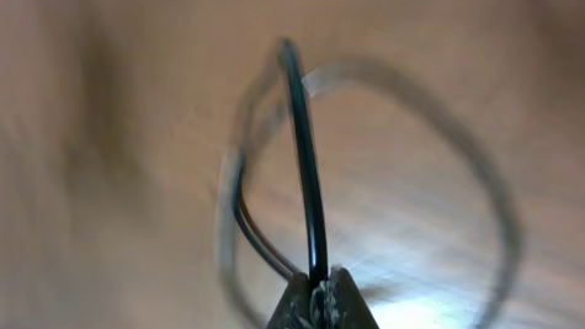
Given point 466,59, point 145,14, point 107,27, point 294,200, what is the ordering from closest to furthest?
point 466,59, point 294,200, point 145,14, point 107,27

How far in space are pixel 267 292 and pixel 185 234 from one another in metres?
0.07

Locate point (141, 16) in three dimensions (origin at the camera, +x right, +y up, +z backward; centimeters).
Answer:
(-10.3, 10.1, -27.7)

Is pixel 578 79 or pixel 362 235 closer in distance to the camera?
pixel 578 79

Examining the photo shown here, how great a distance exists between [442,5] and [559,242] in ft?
0.36

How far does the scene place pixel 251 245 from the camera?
23.5 cm

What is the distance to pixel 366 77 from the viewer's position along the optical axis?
19.1cm

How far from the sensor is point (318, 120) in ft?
0.68

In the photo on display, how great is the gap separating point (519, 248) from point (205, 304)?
18.8 cm

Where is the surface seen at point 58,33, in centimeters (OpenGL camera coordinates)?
(-18.9, 10.6, -33.1)

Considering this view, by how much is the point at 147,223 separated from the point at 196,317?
0.07m

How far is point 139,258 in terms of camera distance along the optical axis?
292 millimetres

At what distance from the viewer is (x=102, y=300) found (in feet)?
1.05

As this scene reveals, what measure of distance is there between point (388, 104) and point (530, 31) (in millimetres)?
64

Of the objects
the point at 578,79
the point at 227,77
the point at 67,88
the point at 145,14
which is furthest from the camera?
the point at 67,88

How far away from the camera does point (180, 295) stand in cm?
27.2

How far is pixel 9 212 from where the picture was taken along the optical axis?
0.40 metres

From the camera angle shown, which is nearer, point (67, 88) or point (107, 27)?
point (107, 27)

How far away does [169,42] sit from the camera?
26.3cm

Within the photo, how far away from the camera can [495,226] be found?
0.538 ft

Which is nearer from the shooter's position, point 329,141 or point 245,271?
point 329,141

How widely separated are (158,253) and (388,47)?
0.20m

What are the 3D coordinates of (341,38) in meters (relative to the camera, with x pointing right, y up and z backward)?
(0.025, 0.062, -0.197)
